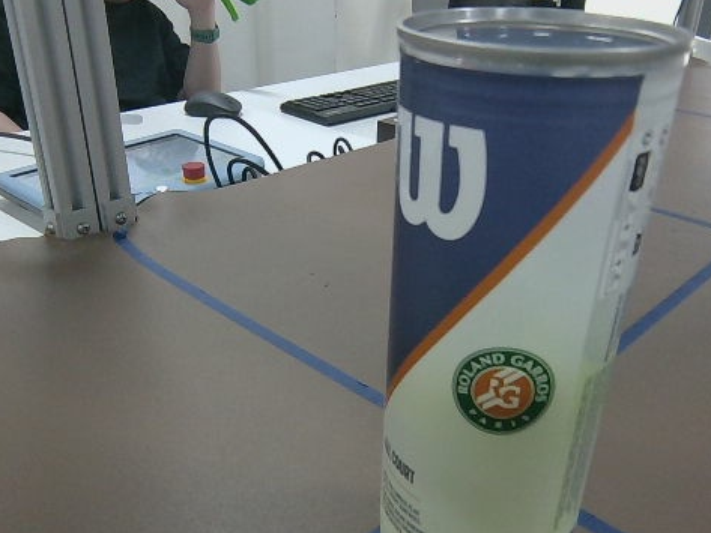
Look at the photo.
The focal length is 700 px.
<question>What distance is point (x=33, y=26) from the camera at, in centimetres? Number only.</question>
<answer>49</answer>
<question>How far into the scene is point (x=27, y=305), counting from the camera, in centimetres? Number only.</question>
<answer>47</answer>
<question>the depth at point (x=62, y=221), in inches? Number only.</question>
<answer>21</answer>
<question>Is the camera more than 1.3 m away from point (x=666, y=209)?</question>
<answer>no</answer>
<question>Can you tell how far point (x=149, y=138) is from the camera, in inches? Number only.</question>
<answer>42</answer>
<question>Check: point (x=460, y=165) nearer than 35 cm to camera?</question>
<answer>yes</answer>
